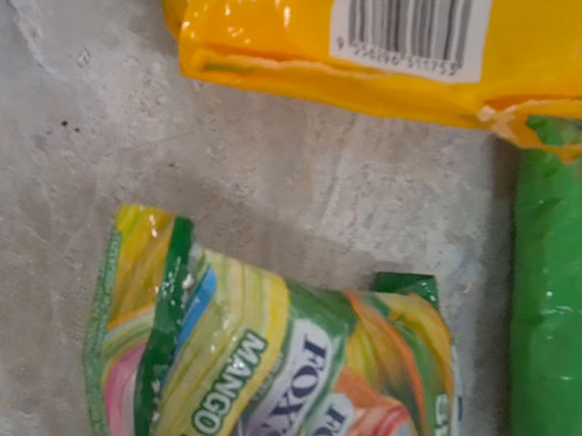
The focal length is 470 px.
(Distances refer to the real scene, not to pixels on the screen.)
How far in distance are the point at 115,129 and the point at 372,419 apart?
4.08 inches

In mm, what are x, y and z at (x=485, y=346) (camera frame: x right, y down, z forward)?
(70, 48, 208)

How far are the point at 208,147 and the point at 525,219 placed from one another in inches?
4.62

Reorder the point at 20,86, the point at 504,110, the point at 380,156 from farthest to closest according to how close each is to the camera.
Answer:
the point at 380,156 > the point at 504,110 > the point at 20,86

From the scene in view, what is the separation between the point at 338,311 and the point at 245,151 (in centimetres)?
6.6

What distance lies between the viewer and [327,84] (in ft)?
0.466

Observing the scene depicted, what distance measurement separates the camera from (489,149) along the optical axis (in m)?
0.220

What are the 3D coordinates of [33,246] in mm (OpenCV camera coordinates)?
(-74, 6, 124)

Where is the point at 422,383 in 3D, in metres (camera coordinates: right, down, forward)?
(0.031, 0.039, 0.129)

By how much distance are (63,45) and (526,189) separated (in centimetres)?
16.6

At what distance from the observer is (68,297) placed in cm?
12.7

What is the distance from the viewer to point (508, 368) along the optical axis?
0.213m

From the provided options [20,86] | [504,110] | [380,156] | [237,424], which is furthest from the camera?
[380,156]

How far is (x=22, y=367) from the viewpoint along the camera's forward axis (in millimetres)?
117

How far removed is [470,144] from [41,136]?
15.9 centimetres

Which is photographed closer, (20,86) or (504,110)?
(20,86)

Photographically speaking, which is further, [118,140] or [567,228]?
[567,228]

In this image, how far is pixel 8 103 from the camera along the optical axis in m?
0.126

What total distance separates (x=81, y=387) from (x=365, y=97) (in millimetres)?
112

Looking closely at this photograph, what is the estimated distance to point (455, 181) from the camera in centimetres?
21.0

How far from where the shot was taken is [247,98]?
0.167 metres

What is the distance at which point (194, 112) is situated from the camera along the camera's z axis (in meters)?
0.157
